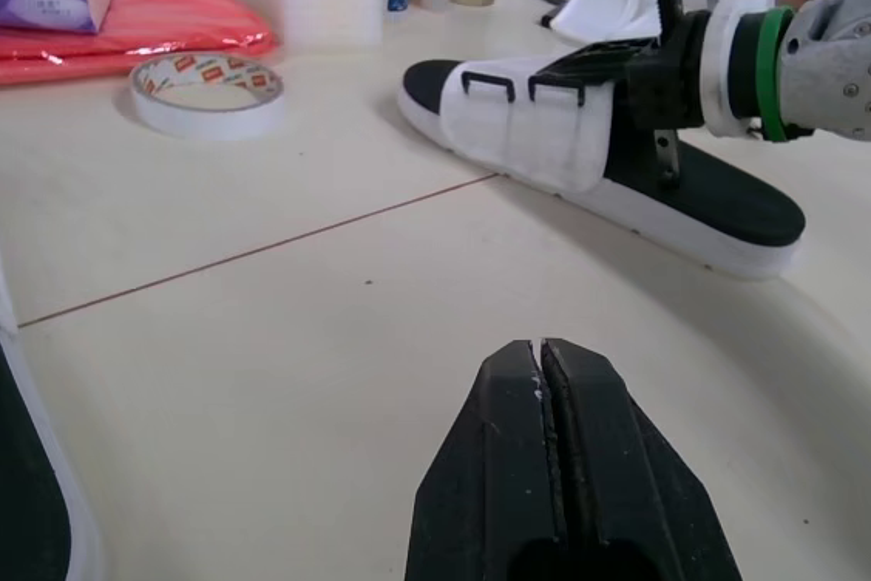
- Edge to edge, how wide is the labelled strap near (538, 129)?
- About 6.7 cm
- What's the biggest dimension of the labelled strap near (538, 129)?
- About 10.3 cm
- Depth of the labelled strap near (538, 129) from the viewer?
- About 34.1 cm
